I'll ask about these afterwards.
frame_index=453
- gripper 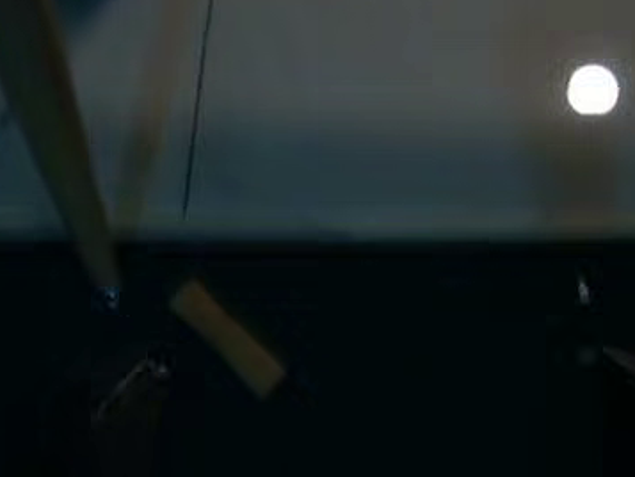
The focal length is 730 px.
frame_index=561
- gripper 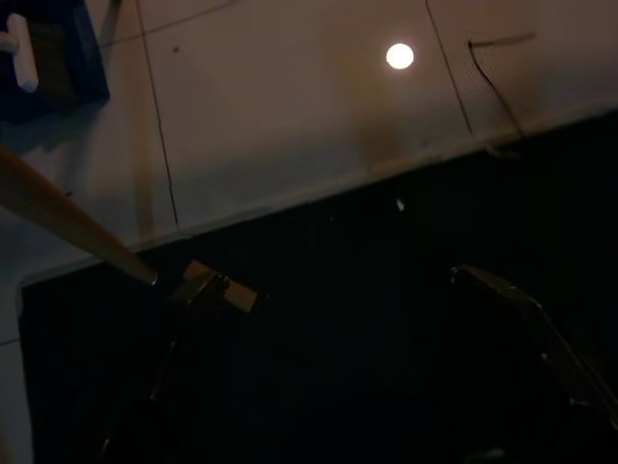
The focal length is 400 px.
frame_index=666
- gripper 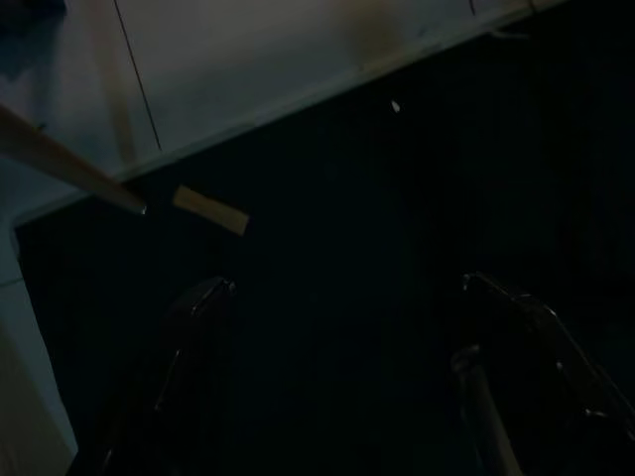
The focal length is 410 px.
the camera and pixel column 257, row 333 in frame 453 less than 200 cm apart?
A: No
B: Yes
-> B: Yes
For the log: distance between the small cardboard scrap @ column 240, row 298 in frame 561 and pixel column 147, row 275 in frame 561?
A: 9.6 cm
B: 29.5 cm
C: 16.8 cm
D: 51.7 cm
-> C: 16.8 cm
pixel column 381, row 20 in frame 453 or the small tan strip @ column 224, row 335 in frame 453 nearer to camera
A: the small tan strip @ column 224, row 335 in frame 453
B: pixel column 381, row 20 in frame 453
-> A: the small tan strip @ column 224, row 335 in frame 453
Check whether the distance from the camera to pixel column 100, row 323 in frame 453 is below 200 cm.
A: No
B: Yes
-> B: Yes
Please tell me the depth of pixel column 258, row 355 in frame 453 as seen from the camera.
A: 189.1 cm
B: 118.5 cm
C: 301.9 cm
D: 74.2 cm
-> D: 74.2 cm
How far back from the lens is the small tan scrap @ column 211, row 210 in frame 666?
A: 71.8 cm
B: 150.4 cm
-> A: 71.8 cm
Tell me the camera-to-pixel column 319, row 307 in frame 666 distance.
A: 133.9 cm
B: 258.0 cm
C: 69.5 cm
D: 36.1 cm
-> C: 69.5 cm
